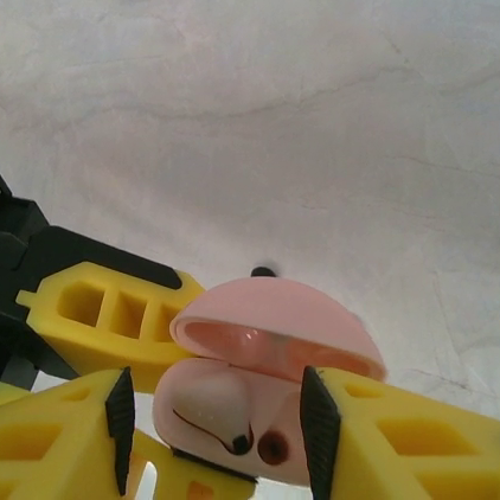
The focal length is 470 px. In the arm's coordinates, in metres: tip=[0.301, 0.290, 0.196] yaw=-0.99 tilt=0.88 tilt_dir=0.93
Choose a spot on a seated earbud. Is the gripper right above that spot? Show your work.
Seated earbud: at (215, 399)
Where the gripper would land: (235, 392)
Gap right in the image: about -0.004 m
Gap up in the image: about -0.001 m
Image right, in the arm's axes = (cos(yaw), sin(yaw)) = (cos(-0.99), sin(-0.99)) = (0.549, -0.836)
Image up, in the arm's axes = (-sin(yaw), cos(yaw)) = (0.836, 0.549)
Move = gap right * image right + gap up * image up = -0.004 * (0.549, -0.836) + (-0.001) * (0.836, 0.549) = (-0.003, 0.003) m
Target = tip + move = (0.301, 0.290) + (-0.003, 0.003) = (0.298, 0.293) m
Distance to move = sqrt((-0.003)^2 + 0.003^2) = 0.004 m
Lined up (within 0.02 m)? 0.004 < 0.02, so yes
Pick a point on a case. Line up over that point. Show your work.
Case: at (292, 405)
Where the gripper would land: (235, 392)
Gap right in the image: about 0.011 m
Gap up in the image: about -0.003 m
Image right, in the arm's axes = (cos(yaw), sin(yaw)) = (cos(-0.99), sin(-0.99)) = (0.549, -0.836)
Image up, in the arm's axes = (-sin(yaw), cos(yaw)) = (0.836, 0.549)
Move = gap right * image right + gap up * image up = 0.011 * (0.549, -0.836) + (-0.003) * (0.836, 0.549) = (0.004, -0.011) m
Target = tip + move = (0.301, 0.290) + (0.004, -0.011) = (0.305, 0.279) m
Distance to move = sqrt(0.004^2 + (-0.011)^2) = 0.012 m
Lined up before the move (within 0.02 m)? 0.012 < 0.02, so yes
